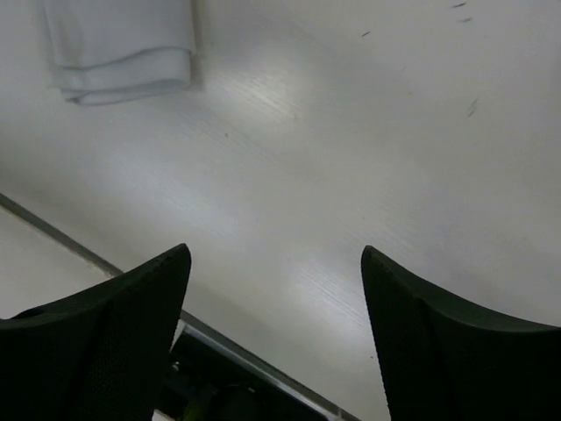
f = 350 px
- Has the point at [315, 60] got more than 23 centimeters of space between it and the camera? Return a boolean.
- True
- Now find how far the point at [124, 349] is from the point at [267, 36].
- The distance is about 30.4 centimeters.
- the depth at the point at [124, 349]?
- The point at [124, 349] sits about 9.2 centimeters away.
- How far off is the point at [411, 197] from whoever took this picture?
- 32.9 centimeters or so.
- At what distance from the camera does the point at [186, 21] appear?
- It's roughly 32.7 centimeters from the lens.
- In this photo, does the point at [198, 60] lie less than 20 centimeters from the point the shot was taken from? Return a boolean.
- False
